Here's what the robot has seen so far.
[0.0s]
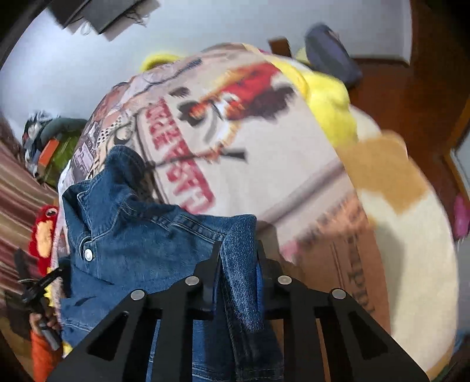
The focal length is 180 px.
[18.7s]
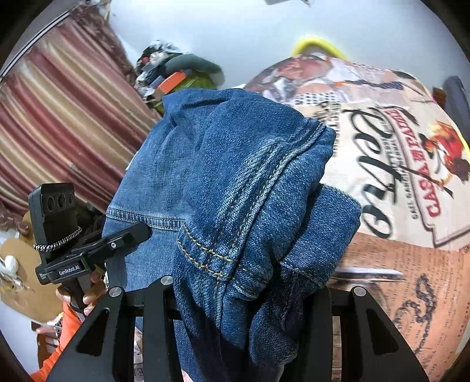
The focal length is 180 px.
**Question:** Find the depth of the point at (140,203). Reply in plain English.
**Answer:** The range from the camera to the point at (140,203) is 0.162 meters.

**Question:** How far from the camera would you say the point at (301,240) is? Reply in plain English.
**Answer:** The point at (301,240) sits 0.068 meters from the camera.

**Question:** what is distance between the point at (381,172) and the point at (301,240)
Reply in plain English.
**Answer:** Straight-line distance, the point at (381,172) to the point at (301,240): 0.270 meters.

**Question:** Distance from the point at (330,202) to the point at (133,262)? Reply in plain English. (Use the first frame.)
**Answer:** The Euclidean distance from the point at (133,262) to the point at (330,202) measures 0.189 meters.

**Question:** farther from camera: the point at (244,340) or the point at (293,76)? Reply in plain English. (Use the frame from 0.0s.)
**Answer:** Of the point at (244,340) and the point at (293,76), the more distant from the viewpoint is the point at (293,76).

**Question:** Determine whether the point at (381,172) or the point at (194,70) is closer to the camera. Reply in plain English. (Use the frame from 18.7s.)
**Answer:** Depth-wise, of the point at (381,172) and the point at (194,70), the nearer is the point at (381,172).

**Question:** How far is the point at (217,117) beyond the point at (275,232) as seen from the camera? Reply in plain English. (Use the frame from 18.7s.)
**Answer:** The depth offset of the point at (217,117) relative to the point at (275,232) is 0.041 meters.

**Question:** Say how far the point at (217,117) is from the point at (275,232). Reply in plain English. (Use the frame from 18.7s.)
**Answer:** The distance separating the point at (217,117) and the point at (275,232) is roughly 0.079 meters.

